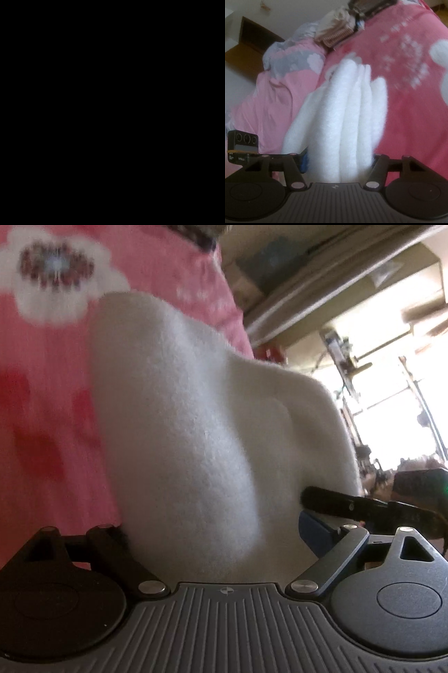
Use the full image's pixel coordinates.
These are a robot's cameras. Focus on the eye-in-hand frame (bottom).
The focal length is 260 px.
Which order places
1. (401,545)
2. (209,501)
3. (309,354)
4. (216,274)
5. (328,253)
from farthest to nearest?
(309,354) → (328,253) → (216,274) → (209,501) → (401,545)

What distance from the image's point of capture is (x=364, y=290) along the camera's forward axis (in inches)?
55.55

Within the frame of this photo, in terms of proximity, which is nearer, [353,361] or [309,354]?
[353,361]

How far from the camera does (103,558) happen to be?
7.6cm

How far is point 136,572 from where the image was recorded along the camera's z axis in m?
0.070

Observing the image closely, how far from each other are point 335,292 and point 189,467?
175.5cm

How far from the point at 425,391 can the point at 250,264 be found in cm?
233.6

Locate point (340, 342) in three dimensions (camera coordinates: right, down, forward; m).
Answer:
(0.897, -0.826, 1.751)

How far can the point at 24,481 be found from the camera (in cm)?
15.9

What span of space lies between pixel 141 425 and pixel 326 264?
5.672 feet

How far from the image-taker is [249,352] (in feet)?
1.706

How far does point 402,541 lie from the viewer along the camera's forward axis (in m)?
0.077

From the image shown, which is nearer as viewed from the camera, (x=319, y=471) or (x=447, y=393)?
(x=319, y=471)

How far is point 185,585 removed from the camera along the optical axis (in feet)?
0.211

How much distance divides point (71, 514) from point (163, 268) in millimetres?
484

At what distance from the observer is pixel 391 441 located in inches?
99.67

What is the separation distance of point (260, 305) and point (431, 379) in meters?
2.213

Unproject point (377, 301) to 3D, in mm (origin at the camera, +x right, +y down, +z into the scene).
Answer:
(1138, -1118, 1466)

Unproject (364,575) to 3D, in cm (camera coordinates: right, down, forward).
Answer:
(4.2, 3.8, 6.3)

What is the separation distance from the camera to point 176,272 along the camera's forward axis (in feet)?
1.458

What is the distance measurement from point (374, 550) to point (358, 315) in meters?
2.118

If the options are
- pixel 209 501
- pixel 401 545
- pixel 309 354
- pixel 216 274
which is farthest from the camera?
pixel 309 354

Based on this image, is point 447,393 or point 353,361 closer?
point 353,361
